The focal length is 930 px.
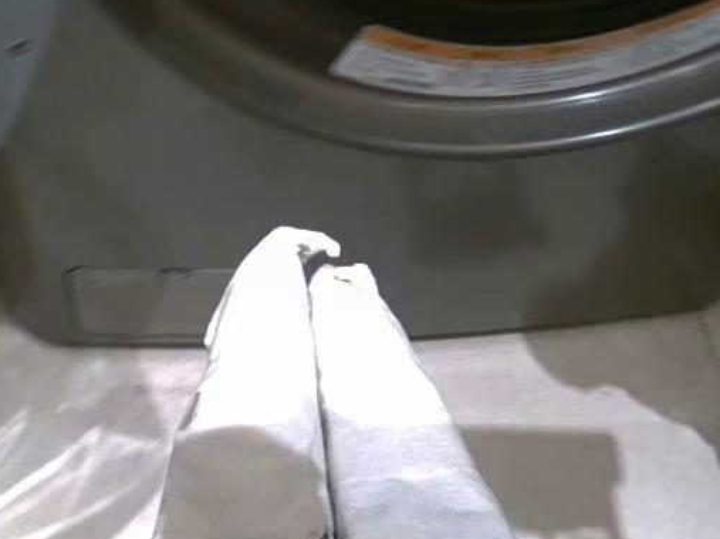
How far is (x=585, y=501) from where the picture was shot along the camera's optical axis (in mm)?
759

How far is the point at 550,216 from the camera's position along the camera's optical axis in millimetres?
652

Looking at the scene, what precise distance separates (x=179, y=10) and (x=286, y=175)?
12.8 cm

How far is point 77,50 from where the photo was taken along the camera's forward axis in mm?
446

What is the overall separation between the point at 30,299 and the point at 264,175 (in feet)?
0.796

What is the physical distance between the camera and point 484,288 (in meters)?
0.735

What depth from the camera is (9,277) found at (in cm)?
65.7

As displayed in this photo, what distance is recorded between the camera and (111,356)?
759mm

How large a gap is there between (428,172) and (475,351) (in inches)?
10.79

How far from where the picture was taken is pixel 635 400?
0.813 meters

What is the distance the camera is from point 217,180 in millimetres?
554

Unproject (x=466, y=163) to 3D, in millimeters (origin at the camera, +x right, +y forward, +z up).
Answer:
(60, 575, 63)

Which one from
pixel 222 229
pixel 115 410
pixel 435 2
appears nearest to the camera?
pixel 435 2

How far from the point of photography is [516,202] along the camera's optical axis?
0.627 metres

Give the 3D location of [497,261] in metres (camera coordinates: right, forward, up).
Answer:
(0.096, 0.696, 0.005)

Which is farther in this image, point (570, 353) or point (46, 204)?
point (570, 353)

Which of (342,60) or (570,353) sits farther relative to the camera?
(570,353)

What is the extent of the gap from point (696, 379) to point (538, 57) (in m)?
0.403

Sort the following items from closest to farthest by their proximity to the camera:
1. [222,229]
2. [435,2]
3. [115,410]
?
[435,2]
[222,229]
[115,410]

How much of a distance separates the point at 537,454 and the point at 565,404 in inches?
2.13

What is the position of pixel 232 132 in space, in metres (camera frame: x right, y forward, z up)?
(-0.073, 0.515, 0.076)

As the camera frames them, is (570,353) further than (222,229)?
Yes

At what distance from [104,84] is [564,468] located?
49.6 cm
